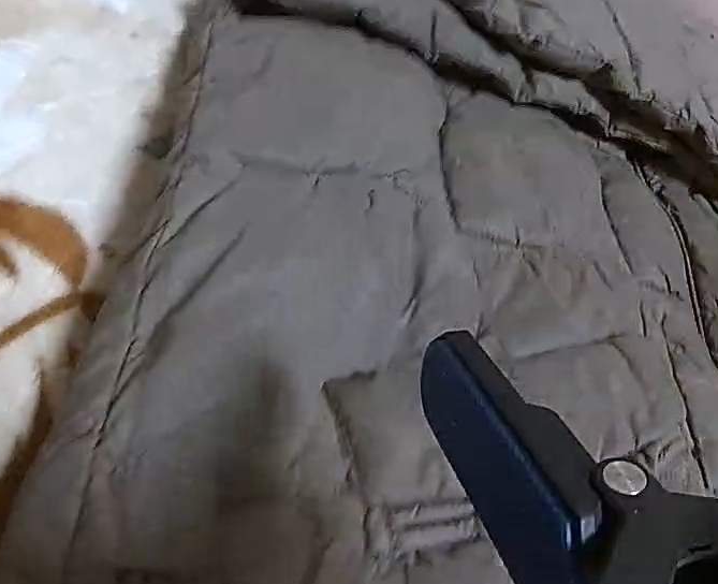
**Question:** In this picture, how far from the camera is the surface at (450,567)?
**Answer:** Roughly 16.0 centimetres.

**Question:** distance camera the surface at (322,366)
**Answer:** Roughly 17.4 centimetres.

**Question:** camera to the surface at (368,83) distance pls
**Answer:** Roughly 24.2 centimetres.

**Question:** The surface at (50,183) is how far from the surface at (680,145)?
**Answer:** Roughly 32.3 centimetres.

